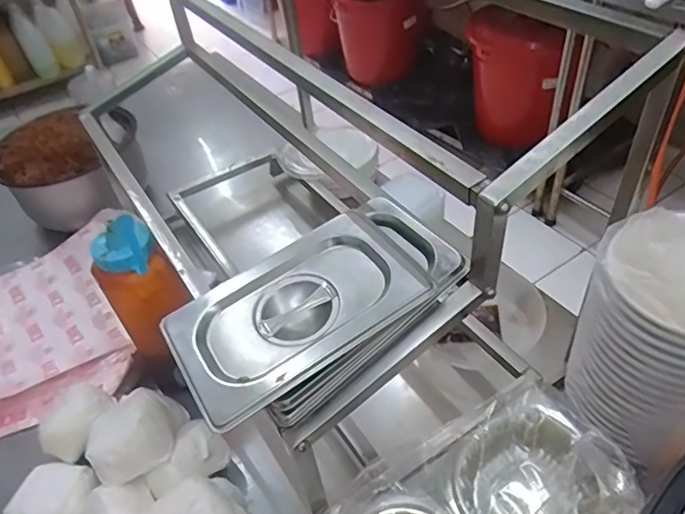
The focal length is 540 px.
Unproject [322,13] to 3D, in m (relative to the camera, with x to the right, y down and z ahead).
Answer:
(-0.089, -1.110, 2.473)

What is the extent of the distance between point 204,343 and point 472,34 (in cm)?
181.6

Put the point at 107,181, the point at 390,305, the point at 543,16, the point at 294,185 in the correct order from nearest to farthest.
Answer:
the point at 390,305 < the point at 107,181 < the point at 294,185 < the point at 543,16

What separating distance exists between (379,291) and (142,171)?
71.6 cm

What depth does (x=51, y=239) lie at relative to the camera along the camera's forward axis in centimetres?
94.1

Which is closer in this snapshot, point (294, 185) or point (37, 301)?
point (37, 301)

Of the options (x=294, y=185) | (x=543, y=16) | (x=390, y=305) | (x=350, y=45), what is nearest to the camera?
(x=390, y=305)

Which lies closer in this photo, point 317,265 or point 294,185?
point 317,265

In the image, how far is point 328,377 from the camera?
1.217ft

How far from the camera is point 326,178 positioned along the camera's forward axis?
2.782ft

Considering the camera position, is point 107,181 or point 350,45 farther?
point 350,45

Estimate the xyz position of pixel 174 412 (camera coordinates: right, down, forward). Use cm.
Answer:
(-18.4, 17.1, 59.6)

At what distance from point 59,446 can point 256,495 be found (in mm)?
211

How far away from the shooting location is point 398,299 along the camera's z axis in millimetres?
379

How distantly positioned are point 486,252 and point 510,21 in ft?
5.497

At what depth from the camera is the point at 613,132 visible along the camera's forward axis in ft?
5.807

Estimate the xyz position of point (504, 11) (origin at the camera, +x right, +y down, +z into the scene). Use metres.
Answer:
(0.535, -0.810, 1.794)

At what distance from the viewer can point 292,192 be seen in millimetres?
967

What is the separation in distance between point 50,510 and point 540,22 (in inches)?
72.11

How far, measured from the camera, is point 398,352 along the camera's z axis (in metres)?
0.380

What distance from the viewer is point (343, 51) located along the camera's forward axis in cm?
242.8

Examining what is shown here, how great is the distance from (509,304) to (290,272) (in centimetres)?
38.5

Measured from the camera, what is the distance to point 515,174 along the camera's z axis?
333 mm
